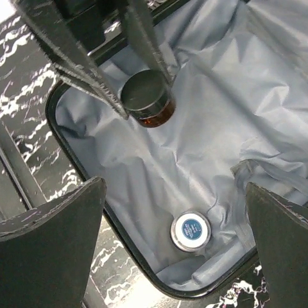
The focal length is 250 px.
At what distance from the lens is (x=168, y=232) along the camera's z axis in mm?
412

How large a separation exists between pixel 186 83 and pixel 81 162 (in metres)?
0.253

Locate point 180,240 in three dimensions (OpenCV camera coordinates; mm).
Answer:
(41, 136, 391)

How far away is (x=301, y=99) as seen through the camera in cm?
42.6

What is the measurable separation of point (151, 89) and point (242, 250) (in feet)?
0.783

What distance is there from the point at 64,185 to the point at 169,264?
0.896ft

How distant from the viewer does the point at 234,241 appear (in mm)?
340

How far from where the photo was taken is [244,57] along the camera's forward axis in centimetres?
48.6

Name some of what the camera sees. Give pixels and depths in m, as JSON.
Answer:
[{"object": "blue label", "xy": [190, 231], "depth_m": 0.399}]

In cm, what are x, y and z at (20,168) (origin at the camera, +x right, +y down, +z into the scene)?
(-28.3, 3.1, 55.6)

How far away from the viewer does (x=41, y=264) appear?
0.085m

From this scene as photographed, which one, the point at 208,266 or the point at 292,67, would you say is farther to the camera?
the point at 292,67

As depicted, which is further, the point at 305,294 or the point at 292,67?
the point at 292,67

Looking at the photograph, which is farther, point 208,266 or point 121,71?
point 121,71

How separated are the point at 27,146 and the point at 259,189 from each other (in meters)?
0.552

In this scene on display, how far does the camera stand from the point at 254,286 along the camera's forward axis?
390 millimetres

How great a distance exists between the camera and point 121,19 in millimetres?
234

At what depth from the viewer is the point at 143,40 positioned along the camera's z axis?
0.223 meters
